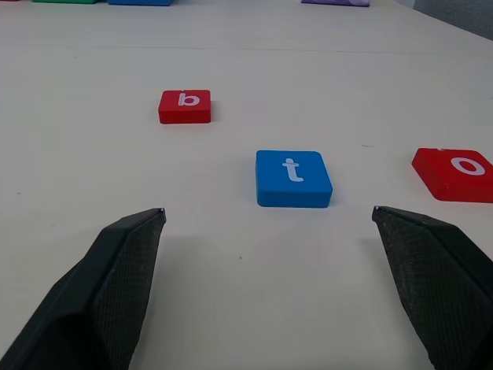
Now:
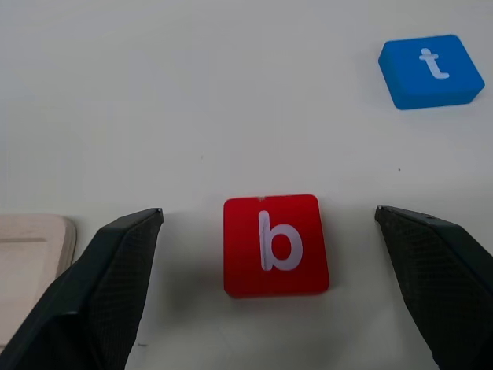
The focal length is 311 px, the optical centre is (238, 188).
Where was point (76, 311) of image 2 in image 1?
on the gripper
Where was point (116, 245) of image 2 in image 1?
on the gripper
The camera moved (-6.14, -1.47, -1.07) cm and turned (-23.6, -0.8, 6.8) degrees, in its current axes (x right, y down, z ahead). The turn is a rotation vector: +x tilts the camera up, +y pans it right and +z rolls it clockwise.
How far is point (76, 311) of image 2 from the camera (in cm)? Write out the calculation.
Same point in image 1: it moves with the camera, so can't triangulate
Estimated depth ~ 5.5 cm
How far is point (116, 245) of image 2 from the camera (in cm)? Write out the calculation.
Same point in image 1: it moves with the camera, so can't triangulate
Estimated depth ~ 6.9 cm
